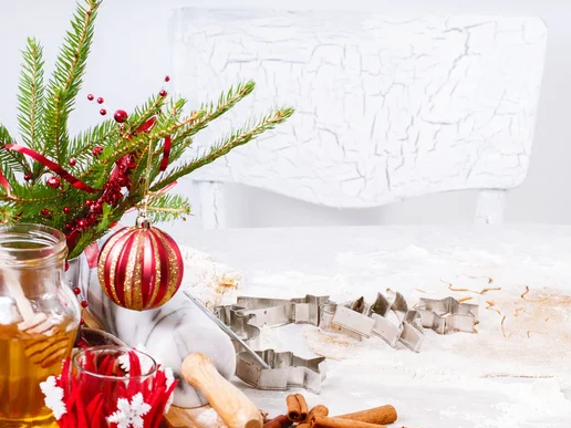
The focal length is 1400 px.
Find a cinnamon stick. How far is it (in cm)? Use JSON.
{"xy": [374, 415], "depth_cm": 111.6}
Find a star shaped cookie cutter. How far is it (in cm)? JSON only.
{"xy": [376, 321], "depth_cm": 129.8}
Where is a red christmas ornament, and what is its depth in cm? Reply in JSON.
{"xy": [141, 267], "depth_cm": 106.1}
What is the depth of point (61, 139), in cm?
110.9
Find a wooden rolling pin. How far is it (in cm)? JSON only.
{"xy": [222, 396], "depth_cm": 101.0}
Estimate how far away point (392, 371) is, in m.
1.227
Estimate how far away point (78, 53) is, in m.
1.121
